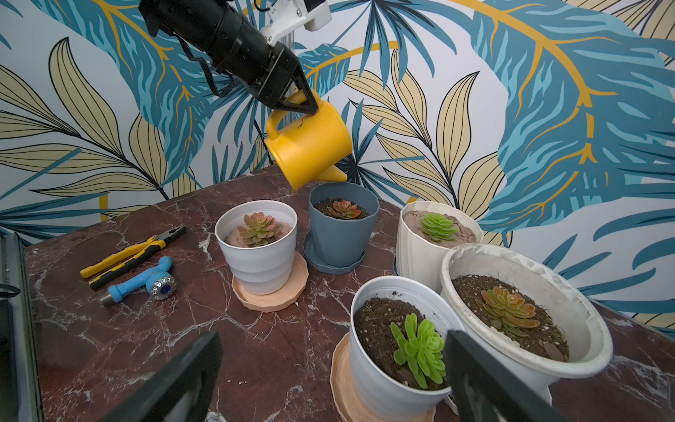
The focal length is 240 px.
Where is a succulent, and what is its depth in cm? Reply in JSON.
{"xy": [343, 208], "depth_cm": 40.0}
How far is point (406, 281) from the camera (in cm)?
26.4
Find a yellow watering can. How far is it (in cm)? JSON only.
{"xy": [310, 146], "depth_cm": 32.2}
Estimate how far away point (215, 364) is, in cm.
9.1
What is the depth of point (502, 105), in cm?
43.1
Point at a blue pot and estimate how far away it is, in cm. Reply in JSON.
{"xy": [341, 234], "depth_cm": 35.6}
